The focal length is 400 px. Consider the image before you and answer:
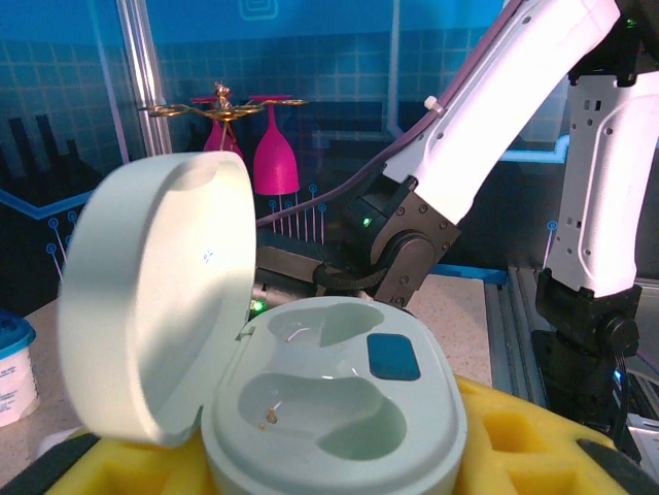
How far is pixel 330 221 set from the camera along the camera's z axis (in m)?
0.827

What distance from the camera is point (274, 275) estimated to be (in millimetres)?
281

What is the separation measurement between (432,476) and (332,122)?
2.435 ft

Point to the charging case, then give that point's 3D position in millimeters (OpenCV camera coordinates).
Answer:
(330, 413), at (0, 25, 61)

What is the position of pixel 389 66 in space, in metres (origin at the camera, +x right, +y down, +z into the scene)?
(0.103, -0.307, 0.681)

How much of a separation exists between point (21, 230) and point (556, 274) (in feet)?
2.466

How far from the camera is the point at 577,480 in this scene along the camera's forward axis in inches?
2.17

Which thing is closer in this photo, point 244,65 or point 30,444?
point 30,444

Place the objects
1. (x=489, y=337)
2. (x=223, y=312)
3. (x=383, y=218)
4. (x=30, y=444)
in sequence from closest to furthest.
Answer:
(x=223, y=312)
(x=383, y=218)
(x=30, y=444)
(x=489, y=337)

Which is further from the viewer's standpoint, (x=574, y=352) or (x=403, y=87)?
(x=403, y=87)

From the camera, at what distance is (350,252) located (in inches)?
12.40

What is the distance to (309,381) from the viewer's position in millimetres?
64

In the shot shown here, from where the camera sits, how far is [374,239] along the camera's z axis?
28.0 centimetres

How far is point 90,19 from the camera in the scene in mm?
702

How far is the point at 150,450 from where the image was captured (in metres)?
0.058

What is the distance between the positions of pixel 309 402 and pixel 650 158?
39.2cm

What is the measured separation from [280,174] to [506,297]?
1.447 ft

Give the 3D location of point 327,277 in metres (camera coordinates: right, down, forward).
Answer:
(-0.001, 0.022, 0.286)
